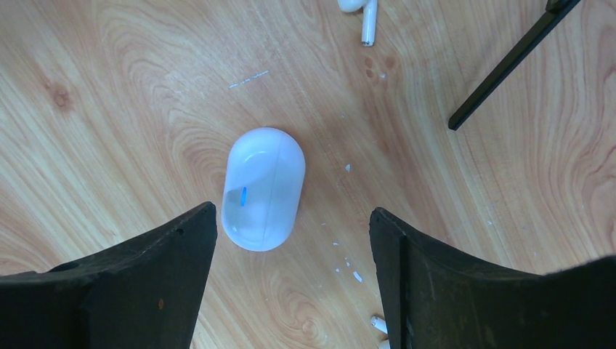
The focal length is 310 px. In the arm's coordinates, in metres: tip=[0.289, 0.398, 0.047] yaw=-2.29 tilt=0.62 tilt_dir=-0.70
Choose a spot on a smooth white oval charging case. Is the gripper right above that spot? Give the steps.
Smooth white oval charging case: pixel (266, 163)
Going straight down, the gripper lands at: (293, 204)
Offset right in the image ≈ -0.013 m
Offset up in the image ≈ 0.021 m
Image right, in the arm's axes = (cos(yaw), sin(yaw)) = (cos(-2.29), sin(-2.29)) = (-0.659, -0.752)
Image up, in the arm's axes = (-sin(yaw), cos(yaw)) = (0.752, -0.659)
Move = offset right · image right + offset up · image up = -0.013 · (-0.659, -0.752) + 0.021 · (0.752, -0.659) = (0.024, -0.004) m
Target = tip + move = (0.289, 0.398) + (0.024, -0.004) = (0.313, 0.394) m
Distance to move = √(0.024² + (-0.004)²) = 0.024 m
Lined up (within 0.02 m)? 0.024 ≥ 0.02, so no
